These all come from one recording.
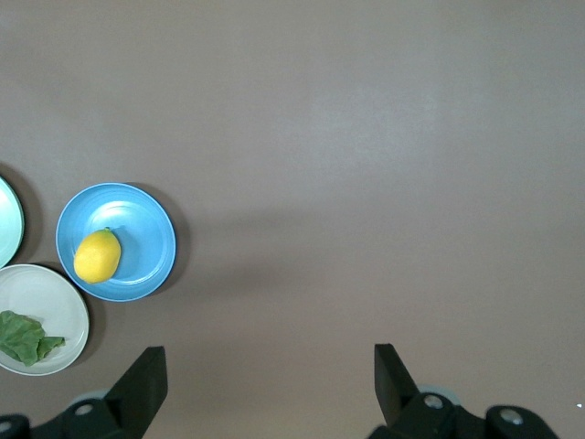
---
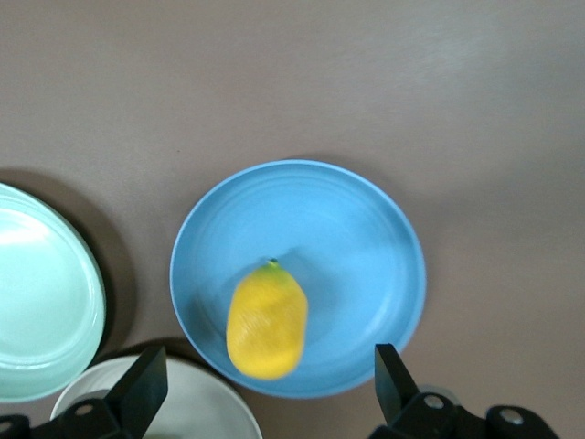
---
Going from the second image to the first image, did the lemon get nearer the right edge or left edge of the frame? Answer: left edge
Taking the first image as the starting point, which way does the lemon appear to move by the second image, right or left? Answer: right
